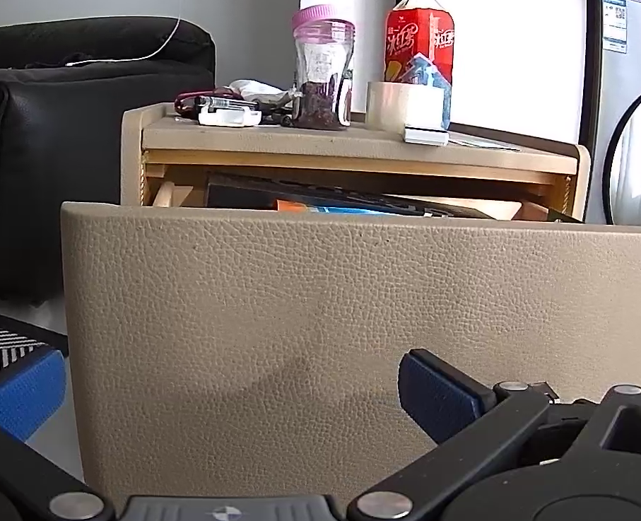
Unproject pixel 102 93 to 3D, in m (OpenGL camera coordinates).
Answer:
(-0.469, 0.364, -1.039)

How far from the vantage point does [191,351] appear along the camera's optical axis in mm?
198

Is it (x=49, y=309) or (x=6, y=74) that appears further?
(x=49, y=309)

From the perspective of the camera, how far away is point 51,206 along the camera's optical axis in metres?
0.931

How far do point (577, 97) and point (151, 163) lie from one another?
1.081m

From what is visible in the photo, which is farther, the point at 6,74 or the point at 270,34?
the point at 270,34

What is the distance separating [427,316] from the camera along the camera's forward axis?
212 millimetres

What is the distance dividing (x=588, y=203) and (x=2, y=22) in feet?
8.036

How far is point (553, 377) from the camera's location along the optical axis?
23.9cm

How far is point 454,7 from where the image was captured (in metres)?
1.125

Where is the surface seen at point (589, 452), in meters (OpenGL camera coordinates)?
(0.044, -0.031, -0.073)

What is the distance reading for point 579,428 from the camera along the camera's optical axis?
9.2cm

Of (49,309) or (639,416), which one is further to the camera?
(49,309)

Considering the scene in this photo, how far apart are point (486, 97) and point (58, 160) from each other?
3.164 ft

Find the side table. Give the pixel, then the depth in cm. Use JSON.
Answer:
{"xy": [353, 157], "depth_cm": 46.0}

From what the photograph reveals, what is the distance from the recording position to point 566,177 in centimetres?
50.0

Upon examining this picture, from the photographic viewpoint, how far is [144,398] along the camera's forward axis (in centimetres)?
20.1

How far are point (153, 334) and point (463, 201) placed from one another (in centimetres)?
41.2
